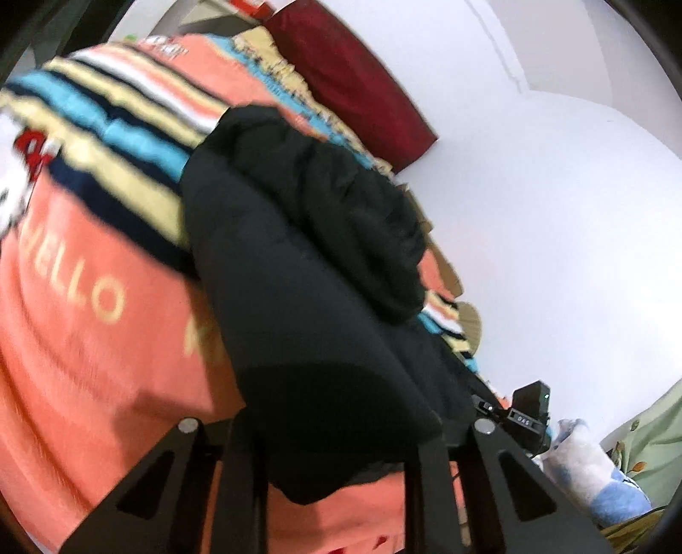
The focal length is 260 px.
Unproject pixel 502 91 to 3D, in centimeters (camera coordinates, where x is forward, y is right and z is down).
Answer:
(130.6, 130.1, -153.2)

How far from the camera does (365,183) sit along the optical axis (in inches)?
13.24

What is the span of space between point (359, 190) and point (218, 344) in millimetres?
261

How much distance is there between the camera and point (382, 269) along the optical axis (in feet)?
0.956

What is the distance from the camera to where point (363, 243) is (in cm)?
28.6

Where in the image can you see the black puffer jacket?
[299,273]

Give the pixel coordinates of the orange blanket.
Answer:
(85, 341)

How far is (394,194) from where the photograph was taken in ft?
1.168

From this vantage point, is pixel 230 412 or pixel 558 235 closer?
pixel 230 412

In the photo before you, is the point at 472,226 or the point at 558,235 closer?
the point at 558,235

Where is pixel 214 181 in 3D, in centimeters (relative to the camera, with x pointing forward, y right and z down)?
(21.2, -11.5, -9.9)

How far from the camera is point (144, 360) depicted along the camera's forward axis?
111 mm

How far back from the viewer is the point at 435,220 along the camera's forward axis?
141.6cm

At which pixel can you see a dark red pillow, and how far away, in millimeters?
(354, 81), 1250 millimeters

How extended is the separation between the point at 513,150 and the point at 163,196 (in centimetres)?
173.7

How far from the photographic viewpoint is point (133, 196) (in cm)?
15.4

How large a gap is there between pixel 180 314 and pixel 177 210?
101mm

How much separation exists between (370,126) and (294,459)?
1.826 m

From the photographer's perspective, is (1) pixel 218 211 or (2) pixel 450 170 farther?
(2) pixel 450 170

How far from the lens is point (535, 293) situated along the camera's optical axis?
2.813 feet
